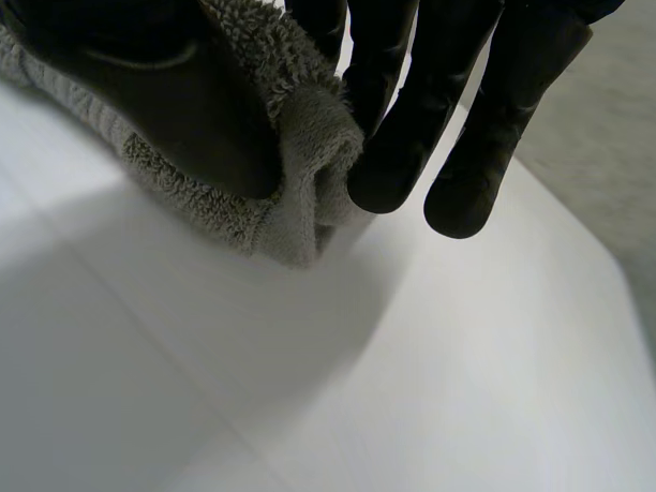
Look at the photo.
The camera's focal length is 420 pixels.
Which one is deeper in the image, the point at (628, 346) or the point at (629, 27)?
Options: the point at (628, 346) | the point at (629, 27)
the point at (629, 27)
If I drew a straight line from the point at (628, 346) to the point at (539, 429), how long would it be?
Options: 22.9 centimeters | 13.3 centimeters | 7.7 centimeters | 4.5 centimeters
22.9 centimeters
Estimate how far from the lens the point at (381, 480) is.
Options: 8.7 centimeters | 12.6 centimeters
12.6 centimeters
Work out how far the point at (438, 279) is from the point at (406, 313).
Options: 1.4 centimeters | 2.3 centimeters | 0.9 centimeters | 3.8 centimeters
3.8 centimeters
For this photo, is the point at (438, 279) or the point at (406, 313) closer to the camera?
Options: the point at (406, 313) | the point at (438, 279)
the point at (406, 313)
